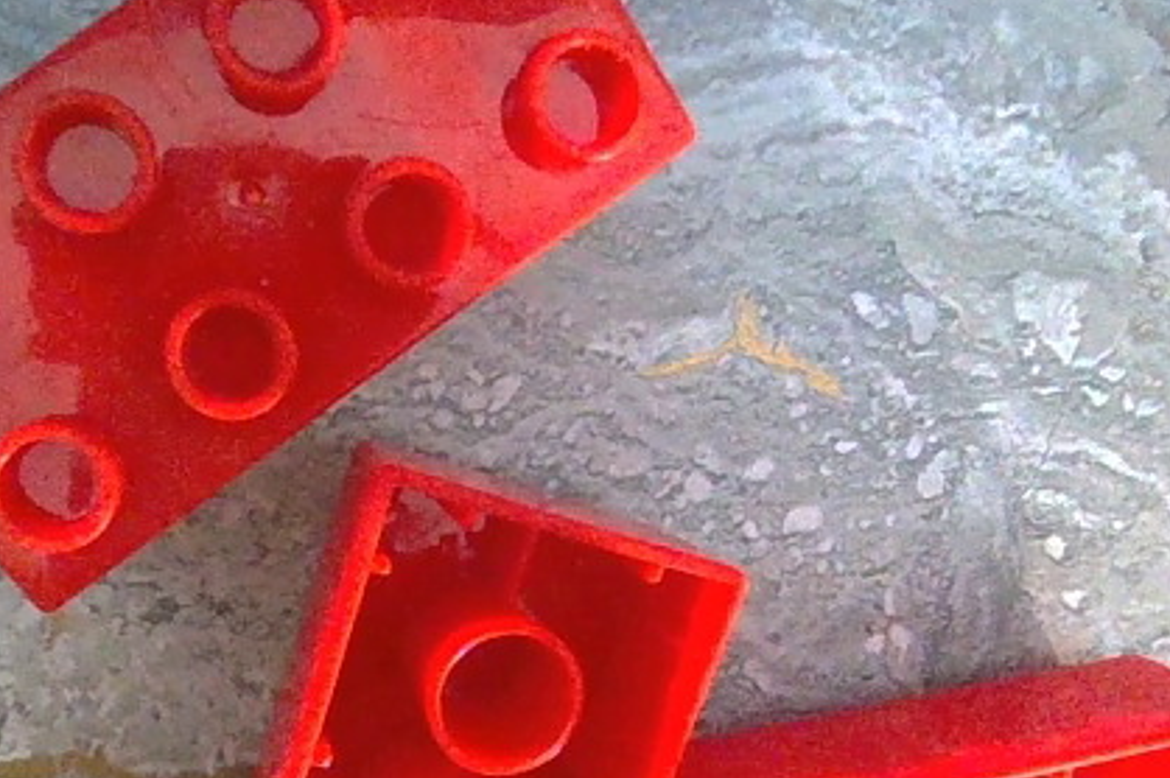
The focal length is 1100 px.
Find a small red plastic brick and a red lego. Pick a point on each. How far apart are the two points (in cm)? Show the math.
Small red plastic brick: pixel (505, 661), depth: about 9.6 cm
Red lego: pixel (96, 298), depth: about 7.8 cm
Offset in the image plane: about 4.1 cm
Depth offset = 9.6 - 7.8 = 1.8 cm
Distance = sqrt(offset in the image plane^2 + depth offset^2) = sqrt(4.1^2 + 1.8^2) = 4.5 cm
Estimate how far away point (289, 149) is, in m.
0.079
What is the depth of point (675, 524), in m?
0.113
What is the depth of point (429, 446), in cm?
10.7
